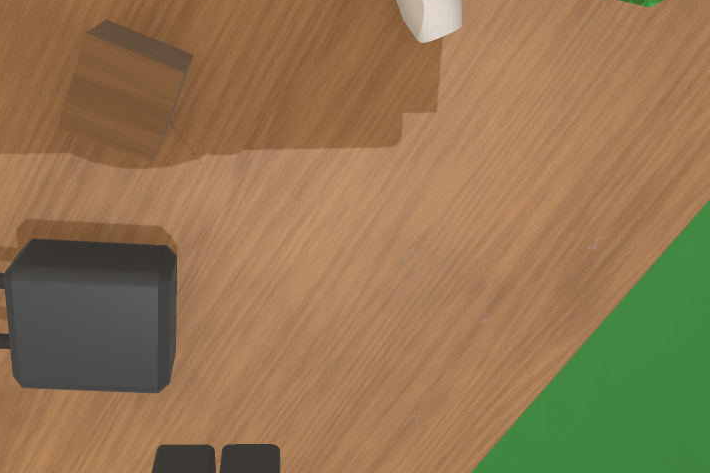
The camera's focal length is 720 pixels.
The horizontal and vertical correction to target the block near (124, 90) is 26 millimeters to the left and 40 millimeters up.
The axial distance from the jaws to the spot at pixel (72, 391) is 97 millimeters.
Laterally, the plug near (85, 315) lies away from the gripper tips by 42 millimeters to the left.
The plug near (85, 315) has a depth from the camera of 186 millimeters.
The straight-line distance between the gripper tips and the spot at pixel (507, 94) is 128 millimeters.
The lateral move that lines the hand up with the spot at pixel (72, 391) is 56 millimeters to the left.
